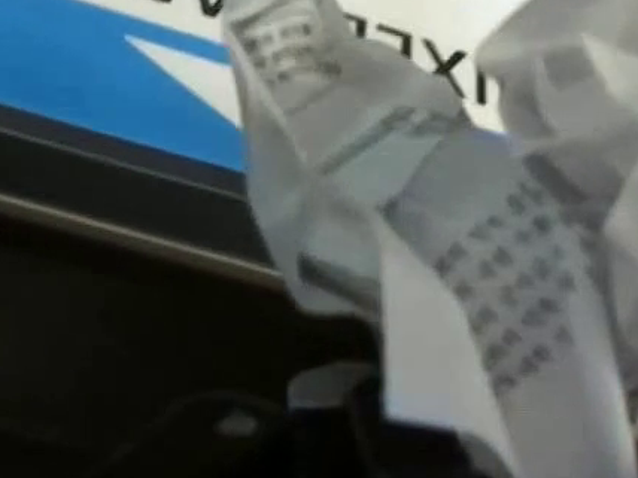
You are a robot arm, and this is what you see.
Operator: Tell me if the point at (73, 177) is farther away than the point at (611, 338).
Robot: yes
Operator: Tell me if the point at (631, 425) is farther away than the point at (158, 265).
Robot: no
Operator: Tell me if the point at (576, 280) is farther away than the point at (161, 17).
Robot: no
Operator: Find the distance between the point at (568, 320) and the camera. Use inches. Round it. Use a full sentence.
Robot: The distance between the camera and the point at (568, 320) comes out to 5 inches.
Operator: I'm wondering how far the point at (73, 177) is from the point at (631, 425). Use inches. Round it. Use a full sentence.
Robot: As the crow flies, the point at (631, 425) to the point at (73, 177) is 6 inches.
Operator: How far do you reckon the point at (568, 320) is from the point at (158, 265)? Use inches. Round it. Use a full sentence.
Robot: A string stretched from the point at (568, 320) to the point at (158, 265) would measure 5 inches.
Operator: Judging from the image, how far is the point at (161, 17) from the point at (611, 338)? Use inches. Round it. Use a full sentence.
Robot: Measured point to point, the point at (161, 17) and the point at (611, 338) are 7 inches apart.
